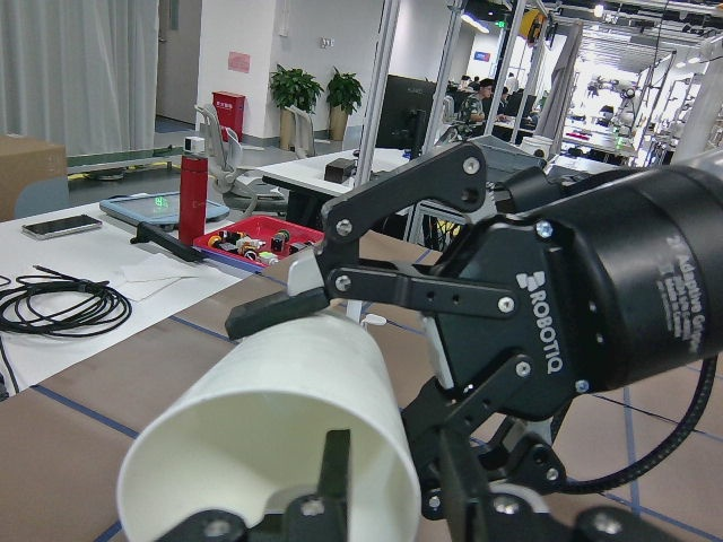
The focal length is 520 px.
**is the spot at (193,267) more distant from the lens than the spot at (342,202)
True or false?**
True.

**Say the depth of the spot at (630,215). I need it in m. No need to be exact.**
0.18 m.

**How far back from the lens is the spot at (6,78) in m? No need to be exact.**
3.38 m.

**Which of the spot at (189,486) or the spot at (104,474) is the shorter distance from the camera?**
The spot at (189,486).

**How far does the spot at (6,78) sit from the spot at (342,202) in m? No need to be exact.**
4.14 m.

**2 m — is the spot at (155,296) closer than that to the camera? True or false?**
True.

